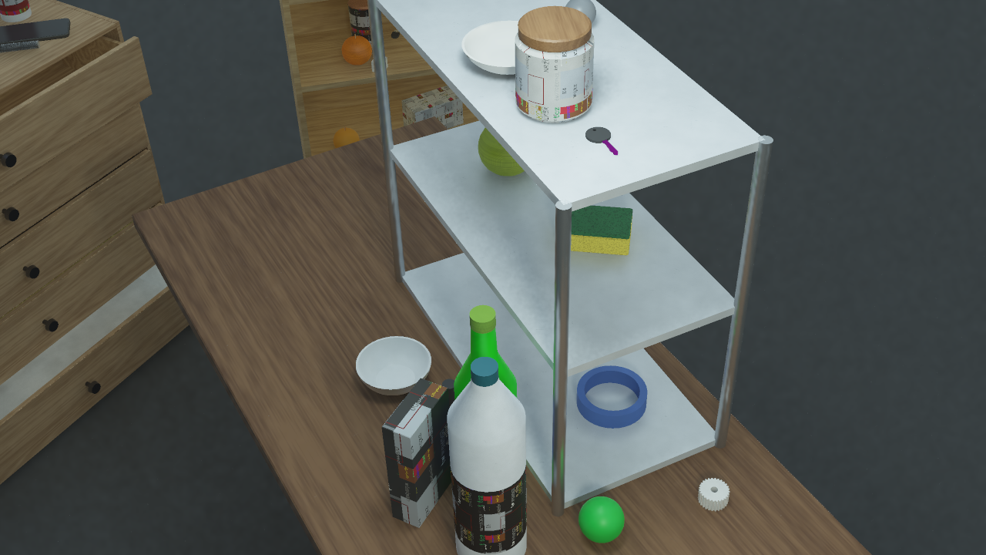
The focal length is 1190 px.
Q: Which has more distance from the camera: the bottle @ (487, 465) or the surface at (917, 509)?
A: surface at (917, 509)
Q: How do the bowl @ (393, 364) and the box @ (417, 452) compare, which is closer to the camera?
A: box
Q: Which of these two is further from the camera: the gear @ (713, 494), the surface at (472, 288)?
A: surface at (472, 288)
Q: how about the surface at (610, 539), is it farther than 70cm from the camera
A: Yes
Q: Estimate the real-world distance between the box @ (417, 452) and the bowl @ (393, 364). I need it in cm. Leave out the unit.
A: 31
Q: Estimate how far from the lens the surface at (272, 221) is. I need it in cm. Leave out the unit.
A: 199
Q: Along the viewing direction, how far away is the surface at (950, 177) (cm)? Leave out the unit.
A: 312
